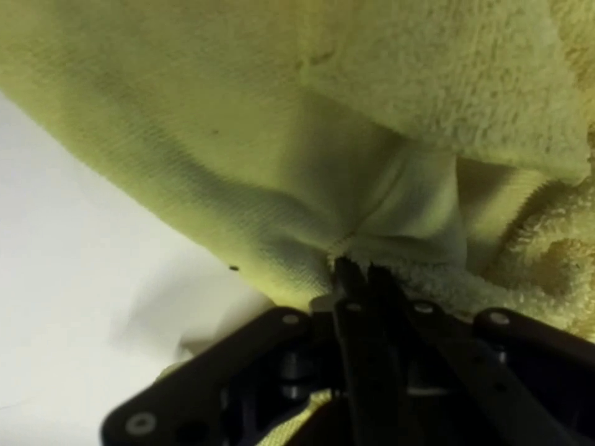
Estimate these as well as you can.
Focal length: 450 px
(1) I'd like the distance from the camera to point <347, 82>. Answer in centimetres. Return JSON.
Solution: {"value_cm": 13.2}
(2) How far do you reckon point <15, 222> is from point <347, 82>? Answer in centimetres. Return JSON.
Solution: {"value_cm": 14.2}
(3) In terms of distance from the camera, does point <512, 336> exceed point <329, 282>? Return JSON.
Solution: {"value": false}
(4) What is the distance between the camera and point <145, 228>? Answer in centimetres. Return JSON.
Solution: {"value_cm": 17.8}
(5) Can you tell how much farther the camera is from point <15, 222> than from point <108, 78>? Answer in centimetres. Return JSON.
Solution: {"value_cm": 4.8}
